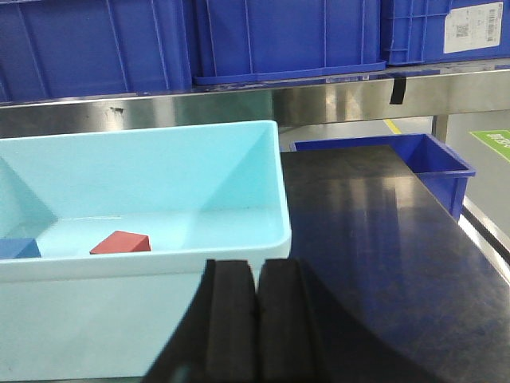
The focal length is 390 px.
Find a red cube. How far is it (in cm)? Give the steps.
Position in the image: (122, 242)
Endpoints: (99, 243), (149, 240)
Apparent span = sqrt((149 - 99)**2 + (243 - 240)**2) = 50 px
Real span ~ 4.3 cm
Distance = focal length * real span / apparent span = 390 * 4.3 / 50 = 33.5 cm
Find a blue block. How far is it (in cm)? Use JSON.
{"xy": [17, 248], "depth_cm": 34.7}
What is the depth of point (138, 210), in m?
0.459
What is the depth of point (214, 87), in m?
0.621
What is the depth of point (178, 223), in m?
0.433
